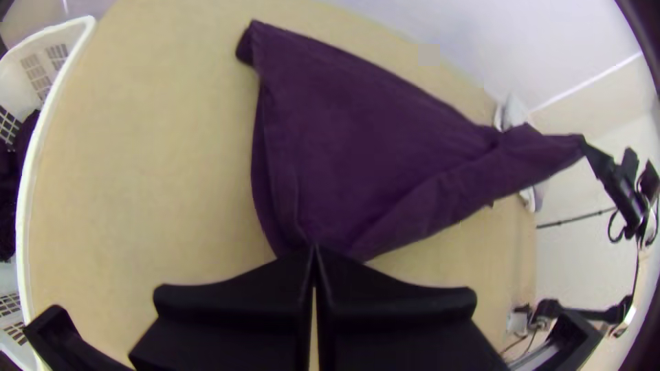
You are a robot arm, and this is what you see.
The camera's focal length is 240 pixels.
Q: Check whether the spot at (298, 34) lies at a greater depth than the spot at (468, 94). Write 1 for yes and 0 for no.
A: 0
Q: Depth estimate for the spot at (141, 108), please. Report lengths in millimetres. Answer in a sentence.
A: From the viewpoint of this photo, the spot at (141, 108) is 201 mm away.
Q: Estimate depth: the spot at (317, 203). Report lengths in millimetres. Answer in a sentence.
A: The spot at (317, 203) has a depth from the camera of 253 mm.
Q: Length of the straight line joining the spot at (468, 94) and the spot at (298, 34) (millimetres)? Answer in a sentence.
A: As the crow flies, the spot at (468, 94) to the spot at (298, 34) is 473 mm.
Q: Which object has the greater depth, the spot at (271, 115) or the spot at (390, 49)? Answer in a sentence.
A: Given the spot at (271, 115) and the spot at (390, 49), the farther one from the lens is the spot at (390, 49).
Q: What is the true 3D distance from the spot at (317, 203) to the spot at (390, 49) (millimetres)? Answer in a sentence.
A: The distance separating the spot at (317, 203) and the spot at (390, 49) is roughly 352 mm.
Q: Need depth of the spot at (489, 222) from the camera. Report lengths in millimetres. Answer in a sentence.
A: The estimated depth of the spot at (489, 222) from the camera is 397 mm.
